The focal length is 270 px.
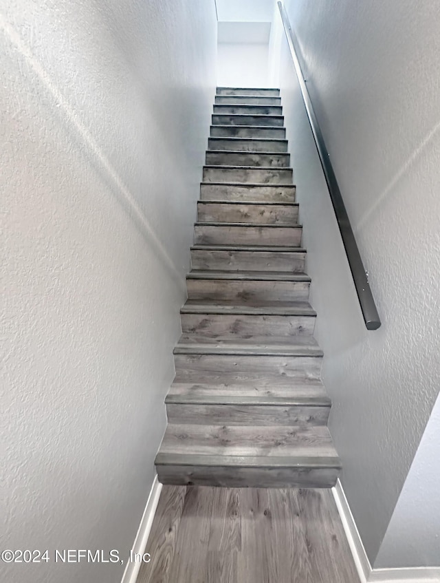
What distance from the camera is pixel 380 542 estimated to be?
0.88m

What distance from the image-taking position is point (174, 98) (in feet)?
4.64

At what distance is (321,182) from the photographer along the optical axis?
1618mm

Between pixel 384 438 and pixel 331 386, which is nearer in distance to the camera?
pixel 384 438

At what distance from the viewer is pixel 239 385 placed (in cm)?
144

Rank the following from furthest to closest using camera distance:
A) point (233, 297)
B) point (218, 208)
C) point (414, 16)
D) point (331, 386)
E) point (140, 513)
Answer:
point (218, 208), point (233, 297), point (331, 386), point (140, 513), point (414, 16)

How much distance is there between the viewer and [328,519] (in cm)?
112

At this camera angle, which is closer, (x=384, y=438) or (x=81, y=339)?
(x=81, y=339)

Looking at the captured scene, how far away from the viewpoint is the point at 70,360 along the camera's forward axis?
59cm

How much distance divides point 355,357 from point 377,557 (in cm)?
64

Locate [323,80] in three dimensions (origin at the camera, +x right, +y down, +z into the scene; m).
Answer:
(0.58, -1.17, 1.53)

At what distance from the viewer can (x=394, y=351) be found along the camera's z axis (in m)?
0.82

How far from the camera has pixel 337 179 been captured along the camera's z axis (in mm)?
1288

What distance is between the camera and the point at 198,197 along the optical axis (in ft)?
7.40

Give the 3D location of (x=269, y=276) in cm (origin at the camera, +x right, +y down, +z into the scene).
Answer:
(32, -10, 179)

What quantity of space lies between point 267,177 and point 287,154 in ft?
1.18

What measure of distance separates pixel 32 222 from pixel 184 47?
5.71 ft

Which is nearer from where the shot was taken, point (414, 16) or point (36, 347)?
point (36, 347)

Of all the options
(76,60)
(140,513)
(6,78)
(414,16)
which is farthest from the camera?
(140,513)

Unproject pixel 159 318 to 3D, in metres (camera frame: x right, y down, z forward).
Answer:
(-0.27, 0.12, 1.21)

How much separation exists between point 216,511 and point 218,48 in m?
6.07

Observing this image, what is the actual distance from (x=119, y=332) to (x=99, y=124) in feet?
1.80

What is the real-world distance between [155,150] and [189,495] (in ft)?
4.85
